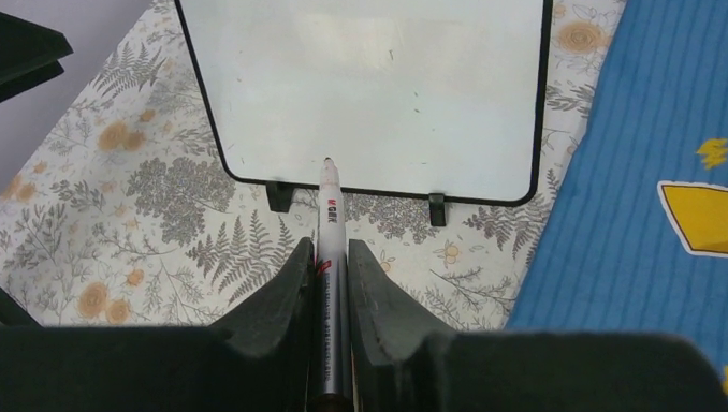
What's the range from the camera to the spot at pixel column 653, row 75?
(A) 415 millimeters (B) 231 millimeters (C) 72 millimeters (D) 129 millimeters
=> (A)
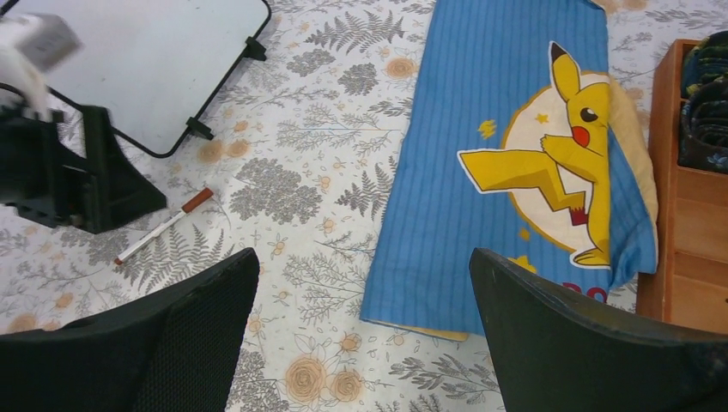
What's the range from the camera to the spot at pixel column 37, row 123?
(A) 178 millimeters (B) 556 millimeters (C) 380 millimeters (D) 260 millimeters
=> (D)
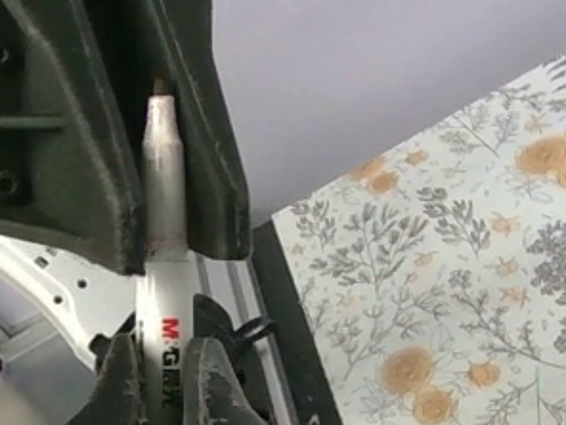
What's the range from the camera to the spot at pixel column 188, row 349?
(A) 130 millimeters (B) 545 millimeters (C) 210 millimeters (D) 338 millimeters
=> (A)
